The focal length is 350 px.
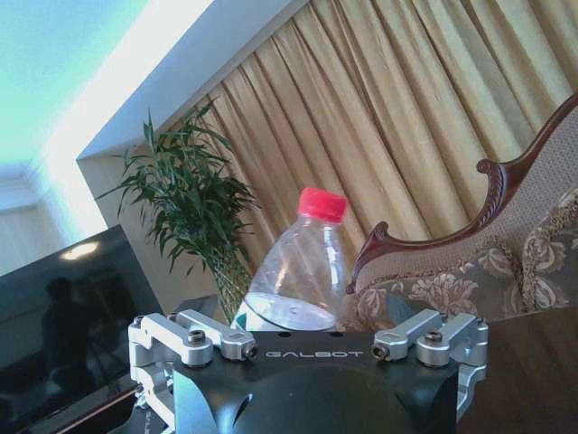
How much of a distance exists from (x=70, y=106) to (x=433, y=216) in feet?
8.387

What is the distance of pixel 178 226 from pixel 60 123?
128.5 centimetres

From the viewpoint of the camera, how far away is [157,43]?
198.8cm

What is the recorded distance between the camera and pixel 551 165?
4.631ft

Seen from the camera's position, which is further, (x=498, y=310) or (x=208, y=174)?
(x=208, y=174)

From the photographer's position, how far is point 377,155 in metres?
2.305

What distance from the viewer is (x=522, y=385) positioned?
420mm

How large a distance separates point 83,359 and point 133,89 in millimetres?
1754

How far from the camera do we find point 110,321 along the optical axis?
7.732 ft

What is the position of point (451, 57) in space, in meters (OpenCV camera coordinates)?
(0.936, -0.912, 1.976)

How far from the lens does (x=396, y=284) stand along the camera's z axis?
1.627 meters

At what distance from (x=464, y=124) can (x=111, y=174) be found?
2.603m

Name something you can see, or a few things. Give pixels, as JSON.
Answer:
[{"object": "bottle", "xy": [302, 270]}]

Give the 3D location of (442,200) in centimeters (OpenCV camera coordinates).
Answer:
(97.9, -11.8, 218.4)

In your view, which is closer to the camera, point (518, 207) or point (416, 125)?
point (518, 207)

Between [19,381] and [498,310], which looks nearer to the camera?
[498,310]

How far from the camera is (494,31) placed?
6.170 feet

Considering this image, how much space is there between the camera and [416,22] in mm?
2029
